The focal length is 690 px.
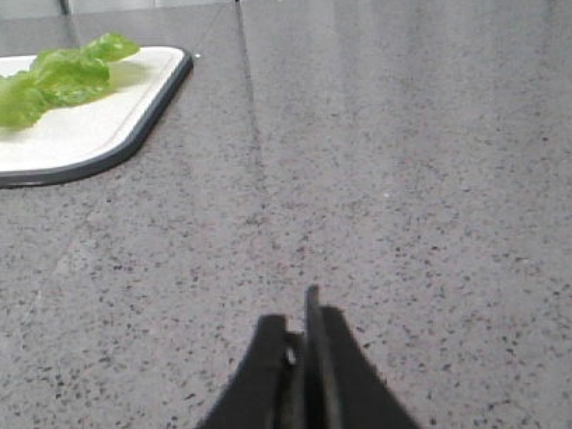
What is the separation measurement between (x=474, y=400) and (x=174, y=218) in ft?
0.563

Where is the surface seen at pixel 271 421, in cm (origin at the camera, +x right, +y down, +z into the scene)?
(-0.2, 2.4, 8.2)

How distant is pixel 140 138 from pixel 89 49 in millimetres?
131

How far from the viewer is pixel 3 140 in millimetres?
428

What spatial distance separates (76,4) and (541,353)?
68.2 cm

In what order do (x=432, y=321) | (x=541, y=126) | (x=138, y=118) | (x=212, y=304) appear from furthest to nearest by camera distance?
(x=138, y=118)
(x=541, y=126)
(x=212, y=304)
(x=432, y=321)

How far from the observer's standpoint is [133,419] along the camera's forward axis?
223mm

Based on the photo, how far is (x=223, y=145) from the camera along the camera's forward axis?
0.407 meters

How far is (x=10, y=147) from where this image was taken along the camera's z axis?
1.367ft

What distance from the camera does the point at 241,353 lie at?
0.800 feet

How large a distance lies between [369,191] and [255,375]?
25.3cm

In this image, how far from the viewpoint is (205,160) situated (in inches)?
15.34

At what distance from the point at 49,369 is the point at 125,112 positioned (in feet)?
0.783

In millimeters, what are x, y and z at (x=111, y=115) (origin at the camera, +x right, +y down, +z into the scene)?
(-114, -65, 449)

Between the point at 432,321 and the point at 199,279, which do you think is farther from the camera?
the point at 199,279

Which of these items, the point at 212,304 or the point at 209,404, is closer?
the point at 209,404

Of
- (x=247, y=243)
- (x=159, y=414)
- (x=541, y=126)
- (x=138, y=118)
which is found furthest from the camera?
(x=138, y=118)

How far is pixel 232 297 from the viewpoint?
273mm

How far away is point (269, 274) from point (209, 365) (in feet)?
0.180

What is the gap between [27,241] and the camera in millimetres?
328

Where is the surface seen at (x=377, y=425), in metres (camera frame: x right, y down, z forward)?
(0.010, 0.024, 0.080)

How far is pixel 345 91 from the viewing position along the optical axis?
0.467 metres

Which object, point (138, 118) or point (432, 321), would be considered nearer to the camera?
point (432, 321)
